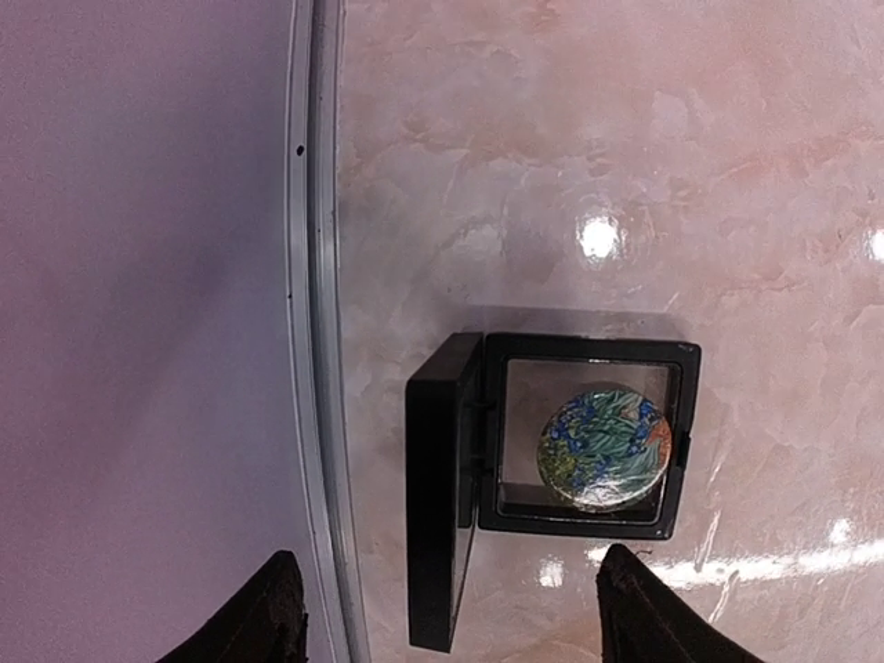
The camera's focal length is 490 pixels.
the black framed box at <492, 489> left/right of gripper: Right
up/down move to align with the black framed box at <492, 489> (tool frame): 3.2 cm down
